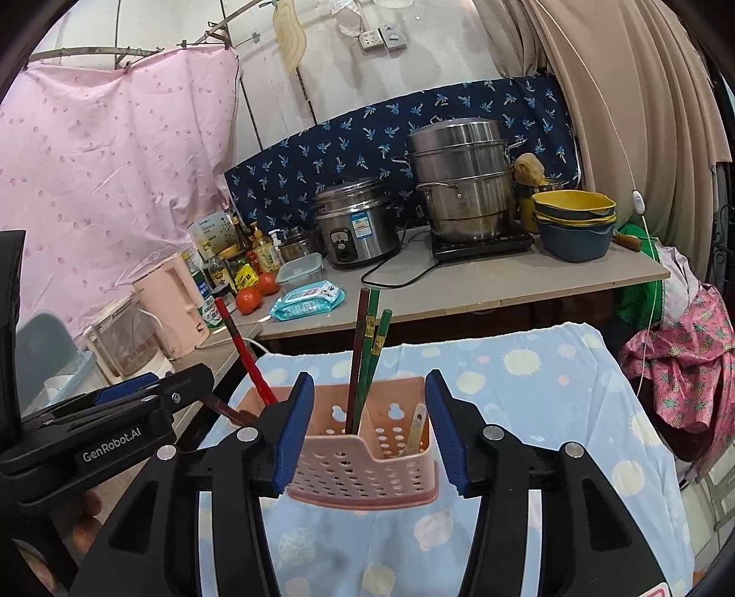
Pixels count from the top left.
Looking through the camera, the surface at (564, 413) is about 291 millimeters away.
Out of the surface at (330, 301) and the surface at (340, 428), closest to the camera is the surface at (340, 428).
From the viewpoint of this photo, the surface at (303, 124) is 1017 millimeters away.
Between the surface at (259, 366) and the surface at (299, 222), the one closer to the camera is the surface at (259, 366).
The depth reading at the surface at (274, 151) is 995 millimeters.
